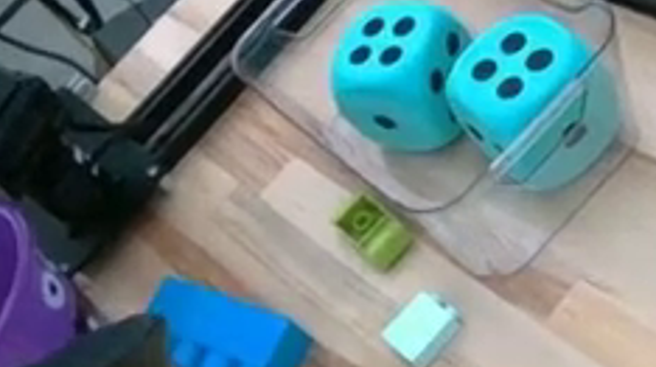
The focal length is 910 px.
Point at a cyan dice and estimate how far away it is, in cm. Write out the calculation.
Position in the image: (402, 43)
Edge pixels: (390, 149), (404, 1)
Size in pixels = √((404 - 390)² + (149 - 1)²) = 149 px
Real size ≈ 10.5 cm
Distance from the camera = focal length × real size / size in pixels = 910 × 10.5 / 149 = 64.1 cm
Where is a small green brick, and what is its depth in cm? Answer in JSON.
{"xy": [365, 222], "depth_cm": 63.7}
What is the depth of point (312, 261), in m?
0.664
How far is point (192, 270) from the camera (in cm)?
71.4
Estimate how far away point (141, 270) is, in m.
0.738
